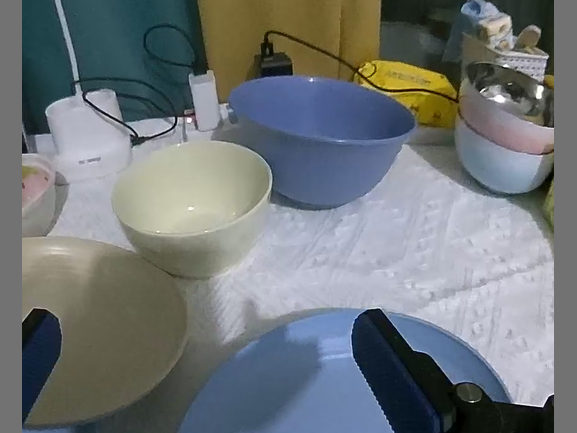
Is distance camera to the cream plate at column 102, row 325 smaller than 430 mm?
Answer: yes
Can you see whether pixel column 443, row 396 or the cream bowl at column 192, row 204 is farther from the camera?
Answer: My answer is the cream bowl at column 192, row 204.
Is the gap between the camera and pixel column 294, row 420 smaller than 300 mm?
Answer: yes
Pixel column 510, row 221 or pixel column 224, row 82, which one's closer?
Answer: Should be pixel column 510, row 221.
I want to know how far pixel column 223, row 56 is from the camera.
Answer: Maybe 422 mm.
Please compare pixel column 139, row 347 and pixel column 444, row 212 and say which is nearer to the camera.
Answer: The closer one is pixel column 139, row 347.
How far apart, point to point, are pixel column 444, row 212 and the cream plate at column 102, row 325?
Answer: approx 305 mm
